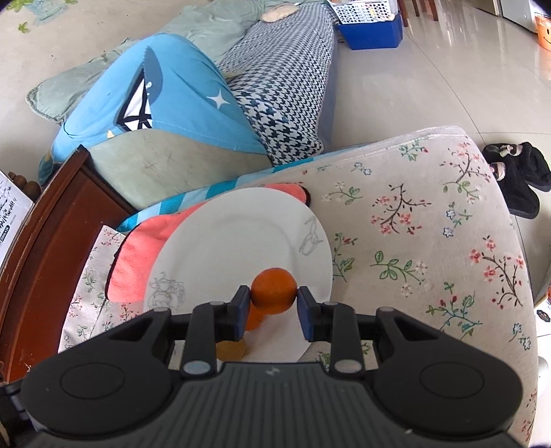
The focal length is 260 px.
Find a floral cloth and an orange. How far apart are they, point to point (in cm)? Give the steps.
Floral cloth: at (412, 212), depth ≈ 19.9 cm
Orange: at (274, 286), depth ≈ 13.6 cm
Difference in the image plane ≈ 12.9 cm
Depth difference = 19.9 - 13.6 = 6.3 cm
Straight-line distance = √(difference in the image plane² + depth difference²) = √(12.9² + 6.3²) = 14.4 cm
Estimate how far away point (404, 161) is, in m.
0.233
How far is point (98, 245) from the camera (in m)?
0.389
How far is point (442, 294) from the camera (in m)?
0.151
